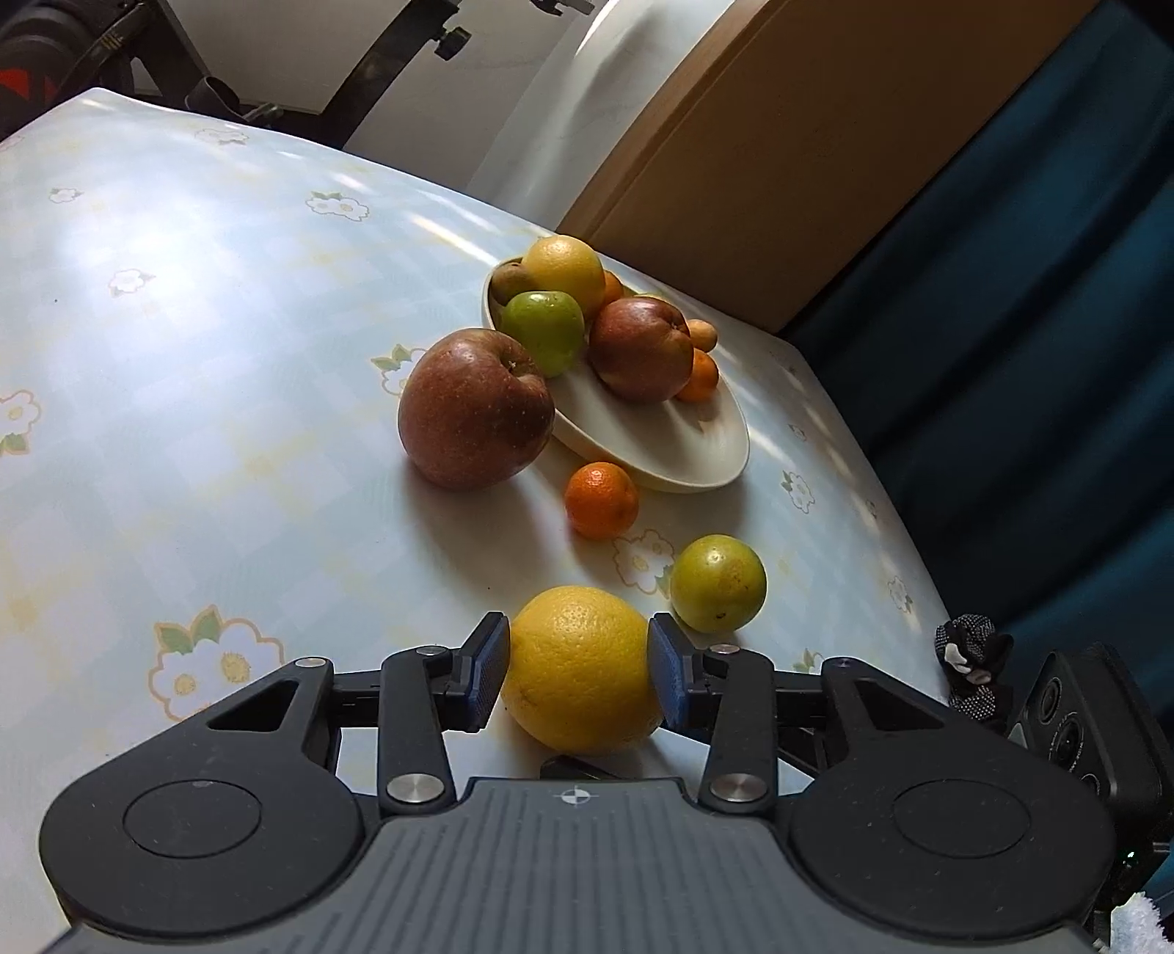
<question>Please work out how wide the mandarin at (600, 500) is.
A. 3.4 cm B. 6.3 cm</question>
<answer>A</answer>
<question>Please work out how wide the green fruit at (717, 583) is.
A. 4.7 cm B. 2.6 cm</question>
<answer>A</answer>
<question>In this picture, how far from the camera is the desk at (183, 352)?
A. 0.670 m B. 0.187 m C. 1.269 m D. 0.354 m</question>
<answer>B</answer>
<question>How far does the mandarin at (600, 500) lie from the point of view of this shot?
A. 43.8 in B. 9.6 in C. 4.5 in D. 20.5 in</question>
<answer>B</answer>
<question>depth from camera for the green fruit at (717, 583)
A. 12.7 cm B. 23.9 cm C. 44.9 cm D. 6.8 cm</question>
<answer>B</answer>
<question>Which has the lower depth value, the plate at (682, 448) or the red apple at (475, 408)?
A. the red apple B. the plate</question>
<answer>A</answer>
